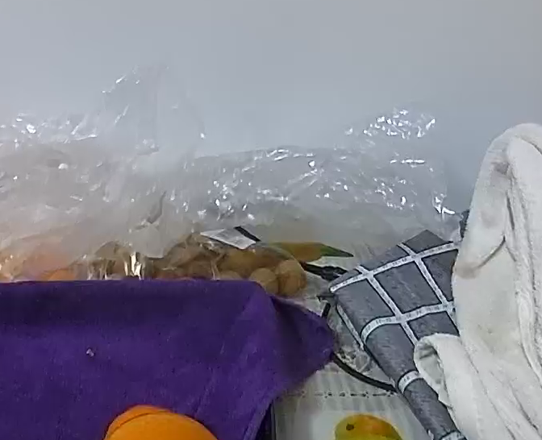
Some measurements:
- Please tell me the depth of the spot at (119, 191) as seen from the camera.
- Approx. 35.2 cm.
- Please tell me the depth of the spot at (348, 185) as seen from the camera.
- Approx. 30.8 cm.
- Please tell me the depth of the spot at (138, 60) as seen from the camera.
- Approx. 38.7 cm.
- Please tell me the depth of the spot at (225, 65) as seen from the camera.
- Approx. 39.6 cm.
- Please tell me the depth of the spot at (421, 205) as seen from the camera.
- Approx. 27.6 cm.
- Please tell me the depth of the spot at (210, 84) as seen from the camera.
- Approx. 39.9 cm.
